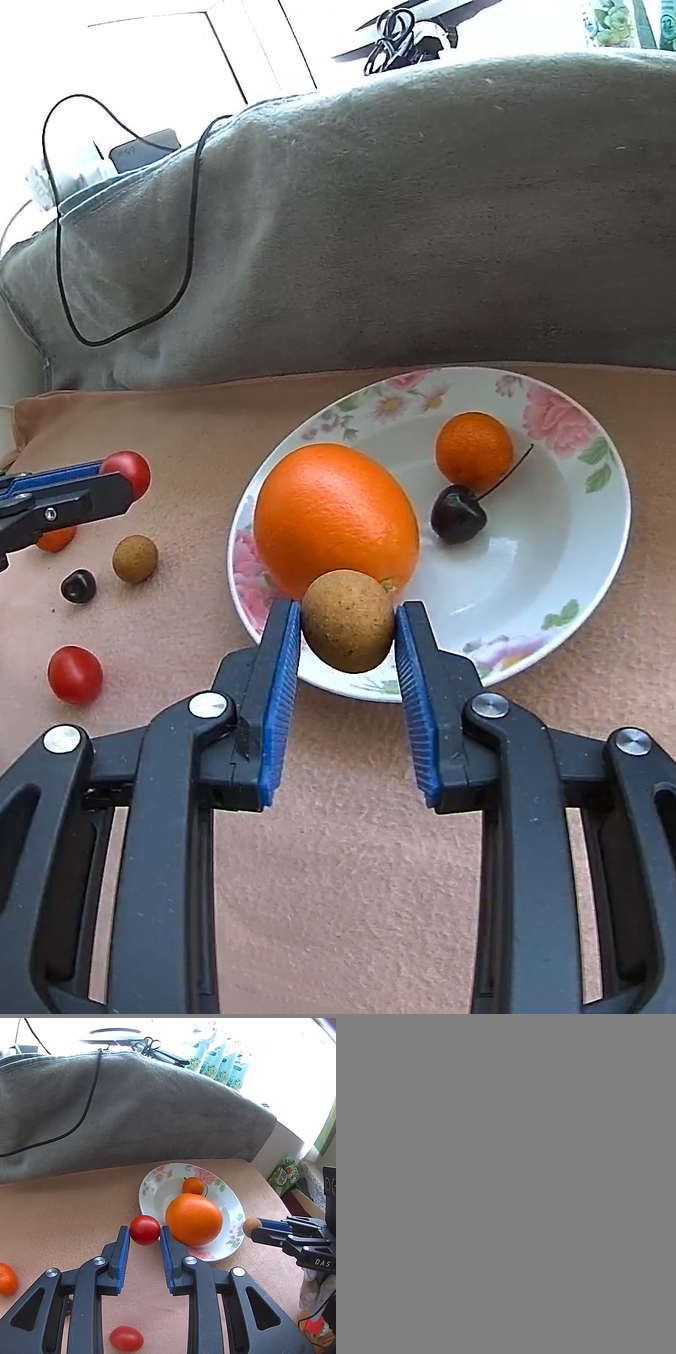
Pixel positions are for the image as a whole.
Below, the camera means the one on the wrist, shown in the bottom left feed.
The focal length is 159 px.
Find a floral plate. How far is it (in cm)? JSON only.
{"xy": [233, 1199], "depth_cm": 25.5}
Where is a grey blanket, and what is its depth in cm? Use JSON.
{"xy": [122, 1116], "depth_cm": 18.8}
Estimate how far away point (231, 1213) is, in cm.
24.2
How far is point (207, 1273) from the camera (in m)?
0.067
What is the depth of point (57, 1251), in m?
0.164
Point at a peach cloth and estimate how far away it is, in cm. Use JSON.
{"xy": [45, 1220], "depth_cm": 18.6}
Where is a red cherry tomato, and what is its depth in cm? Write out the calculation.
Position in the image: (144, 1230)
Edge pixels: (143, 1245), (146, 1215)
Size in the image = √((146 − 143)² + (1245 − 1215)²) = 30 px
True size ≈ 2.4 cm
Distance from the camera = focal length × true size ÷ size in the image = 159 × 2.4 ÷ 30 = 12.7 cm
